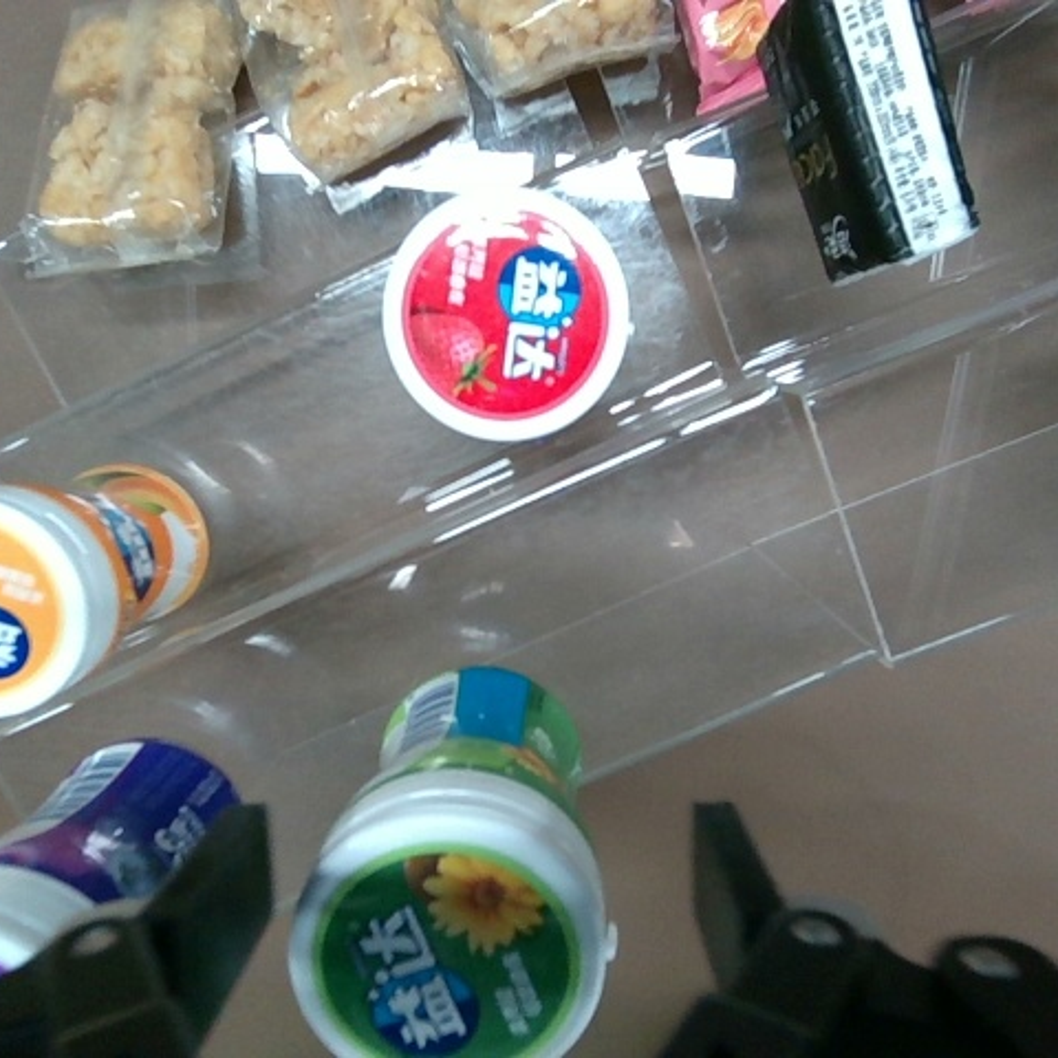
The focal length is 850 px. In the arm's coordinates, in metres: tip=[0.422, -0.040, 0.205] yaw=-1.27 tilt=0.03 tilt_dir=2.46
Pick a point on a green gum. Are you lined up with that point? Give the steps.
Green gum: pixel (455, 937)
Spot straight below the gripper: (487, 821)
Gap right in the picture ≈ -0.005 m
Gap up in the picture ≈ -0.013 m
Picture right, in the arm's axes = (cos(yaw), sin(yaw)) = (cos(-1.27), sin(-1.27)) = (0.296, -0.955)
Picture up, in the arm's axes = (-sin(yaw), cos(yaw)) = (0.955, 0.296)
Move = gap right × picture right + gap up × picture up = -0.005 × (0.296, -0.955) + (-0.013) × (0.955, 0.296) = (-0.014, 0.001) m
Target = tip + move = (0.422, -0.040) + (-0.014, 0.001) = (0.408, -0.039) m
Distance to move = √((-0.014)² + 0.001²) = 0.014 m
Lined up (within 0.02 m)? 0.014 < 0.02, so yes
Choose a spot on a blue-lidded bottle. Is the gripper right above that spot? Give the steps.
Blue-lidded bottle: pixel (23, 882)
Spot straight below the gripper: (487, 821)
Gap right in the picture ≈ -0.086 m
Gap up in the picture ≈ -0.009 m
Picture right, in the arm's axes = (cos(yaw), sin(yaw)) = (cos(-1.27), sin(-1.27)) = (0.296, -0.955)
Picture up, in the arm's axes = (-sin(yaw), cos(yaw)) = (0.955, 0.296)
Move = gap right × picture right + gap up × picture up = -0.086 × (0.296, -0.955) + (-0.009) × (0.955, 0.296) = (-0.034, 0.079) m
Target = tip + move = (0.422, -0.040) + (-0.034, 0.079) = (0.388, 0.039) m
Distance to move = √((-0.034)² + 0.079²) = 0.086 m
Lined up (within 0.02 m)? 0.086 ≥ 0.02, so no
